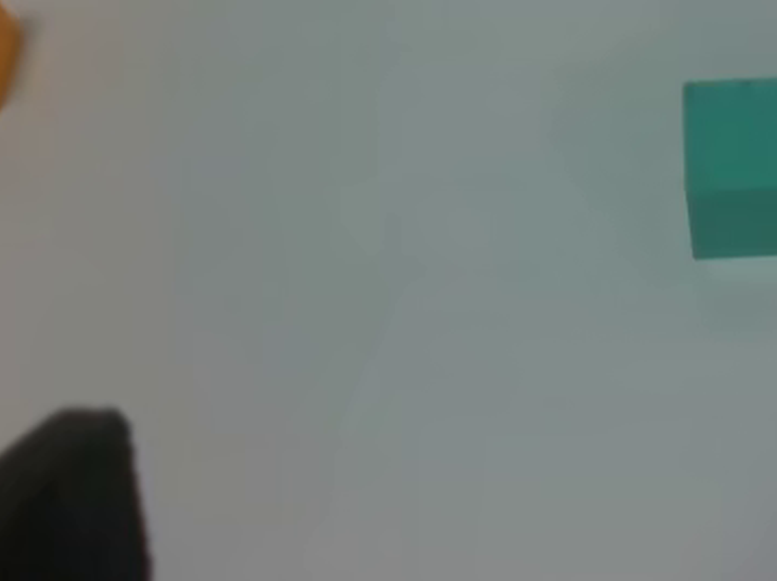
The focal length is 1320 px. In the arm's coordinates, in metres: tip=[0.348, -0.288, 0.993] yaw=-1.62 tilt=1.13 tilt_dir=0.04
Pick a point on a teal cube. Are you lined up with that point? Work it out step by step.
Teal cube: at (752, 165)
Spot straight below the gripper: below the picture
Gap right in the picture ≈ 0.032 m
Gap up in the picture ≈ 0.185 m
Picture right, in the arm's axes = (cos(yaw), sin(yaw)) = (cos(-1.62), sin(-1.62)) = (-0.049, -0.999)
Picture up, in the arm's axes = (-sin(yaw), cos(yaw)) = (0.999, -0.049)
Move = gap right · picture right + gap up · picture up = 0.032 · (-0.049, -0.999) + 0.185 · (0.999, -0.049) = (0.183, -0.041) m
Goal = tip + move = (0.348, -0.288) + (0.183, -0.041) = (0.531, -0.329) m
Distance to move = √(0.183² + (-0.041)²) = 0.188 m
Lined up (within 0.02 m)? 0.188 ≥ 0.02, so no
